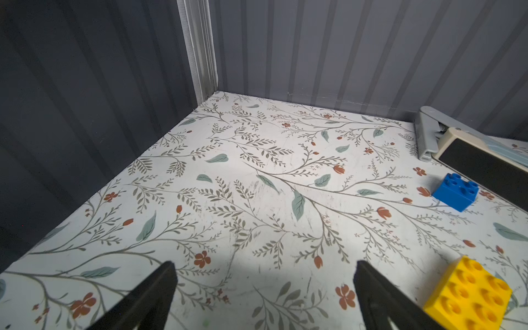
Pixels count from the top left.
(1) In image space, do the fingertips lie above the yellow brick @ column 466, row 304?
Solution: Yes.
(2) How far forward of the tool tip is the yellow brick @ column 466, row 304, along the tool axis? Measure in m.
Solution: 0.017 metres forward.
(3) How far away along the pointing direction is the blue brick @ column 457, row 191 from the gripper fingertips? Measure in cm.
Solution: It's 11.6 centimetres.
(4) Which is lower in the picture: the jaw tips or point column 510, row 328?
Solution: Point column 510, row 328 is lower in the picture.
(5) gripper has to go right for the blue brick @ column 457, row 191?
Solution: yes
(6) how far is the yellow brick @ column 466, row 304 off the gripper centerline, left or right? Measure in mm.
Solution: Roughly 153 millimetres right.
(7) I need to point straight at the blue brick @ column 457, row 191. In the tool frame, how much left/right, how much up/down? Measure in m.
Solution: It's 0.227 metres right and 0.035 metres down.
